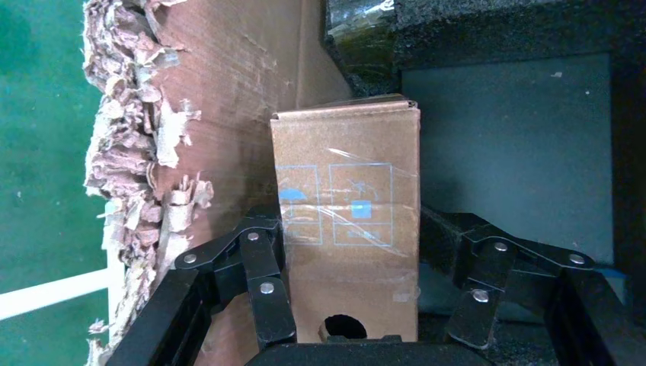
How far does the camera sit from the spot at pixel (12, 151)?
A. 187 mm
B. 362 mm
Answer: B
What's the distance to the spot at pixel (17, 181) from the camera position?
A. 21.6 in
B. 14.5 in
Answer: B
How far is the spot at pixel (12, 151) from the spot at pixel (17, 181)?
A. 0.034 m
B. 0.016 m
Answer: A
